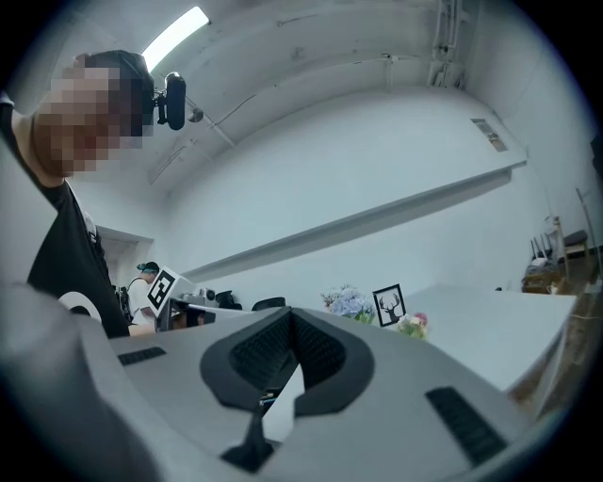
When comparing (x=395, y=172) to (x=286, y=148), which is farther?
(x=286, y=148)

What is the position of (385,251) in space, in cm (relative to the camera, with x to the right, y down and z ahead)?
(72.0, 9.6, 103.0)

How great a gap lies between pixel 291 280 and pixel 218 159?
76.64 inches

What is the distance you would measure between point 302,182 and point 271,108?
117.4 cm

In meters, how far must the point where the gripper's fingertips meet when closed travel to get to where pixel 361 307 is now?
0.33

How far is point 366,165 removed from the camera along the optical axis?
1.07 m

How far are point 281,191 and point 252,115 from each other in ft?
3.88

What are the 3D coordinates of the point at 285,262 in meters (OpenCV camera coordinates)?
(-0.099, 0.204, 1.286)

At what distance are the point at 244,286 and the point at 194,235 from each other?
0.95m

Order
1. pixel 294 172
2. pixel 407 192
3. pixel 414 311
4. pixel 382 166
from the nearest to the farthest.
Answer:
pixel 414 311, pixel 407 192, pixel 382 166, pixel 294 172

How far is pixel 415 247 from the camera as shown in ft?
3.14

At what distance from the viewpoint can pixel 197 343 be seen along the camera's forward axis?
0.06m

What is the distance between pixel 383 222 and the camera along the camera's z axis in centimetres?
107.9

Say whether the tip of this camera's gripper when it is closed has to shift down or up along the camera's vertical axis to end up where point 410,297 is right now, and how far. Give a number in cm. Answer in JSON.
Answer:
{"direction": "down", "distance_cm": 37.5}

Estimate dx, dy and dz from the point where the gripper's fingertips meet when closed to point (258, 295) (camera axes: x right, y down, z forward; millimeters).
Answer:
(-349, 478, 1188)

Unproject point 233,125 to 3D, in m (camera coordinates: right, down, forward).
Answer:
(-0.799, -1.461, 1.448)

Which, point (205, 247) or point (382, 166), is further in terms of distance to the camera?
point (205, 247)

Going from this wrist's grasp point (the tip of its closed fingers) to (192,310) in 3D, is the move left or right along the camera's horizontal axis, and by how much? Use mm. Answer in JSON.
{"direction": "left", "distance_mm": 132}

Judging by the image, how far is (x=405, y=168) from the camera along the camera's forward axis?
0.95 meters

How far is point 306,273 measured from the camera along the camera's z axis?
119.9cm

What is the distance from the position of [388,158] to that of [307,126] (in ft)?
3.12

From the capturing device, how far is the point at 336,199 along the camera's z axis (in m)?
1.09

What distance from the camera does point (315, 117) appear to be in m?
1.37

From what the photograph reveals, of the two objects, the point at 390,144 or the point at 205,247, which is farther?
the point at 205,247

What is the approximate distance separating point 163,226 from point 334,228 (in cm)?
263.4

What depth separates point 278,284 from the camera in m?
1.26

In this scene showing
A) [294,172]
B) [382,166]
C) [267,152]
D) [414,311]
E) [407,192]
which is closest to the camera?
[414,311]
